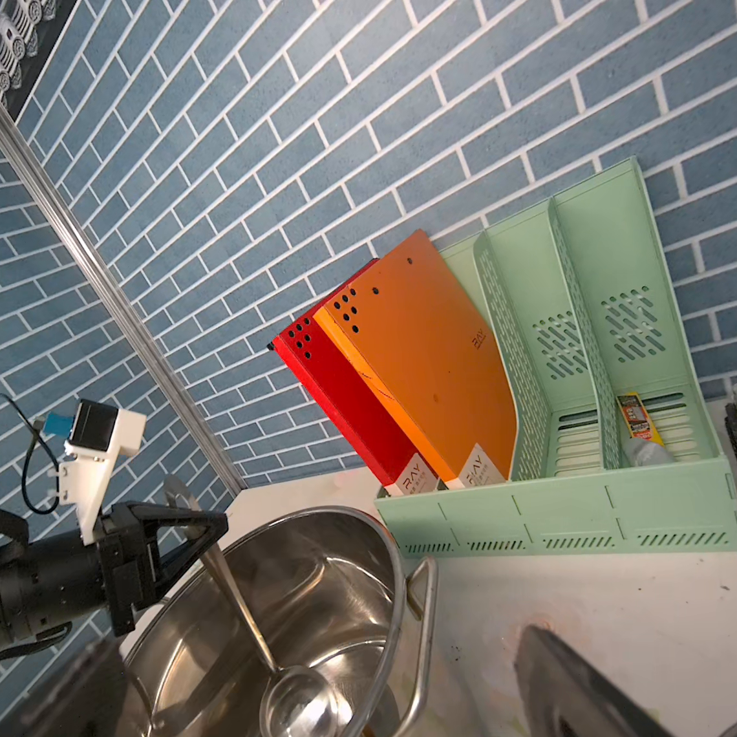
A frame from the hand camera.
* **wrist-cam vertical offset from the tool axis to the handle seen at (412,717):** Down by 14.6 centimeters
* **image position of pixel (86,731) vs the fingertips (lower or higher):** Lower
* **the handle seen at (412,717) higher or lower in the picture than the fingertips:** Lower
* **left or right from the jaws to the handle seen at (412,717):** Right
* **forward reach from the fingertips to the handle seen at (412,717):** 7.0 centimeters
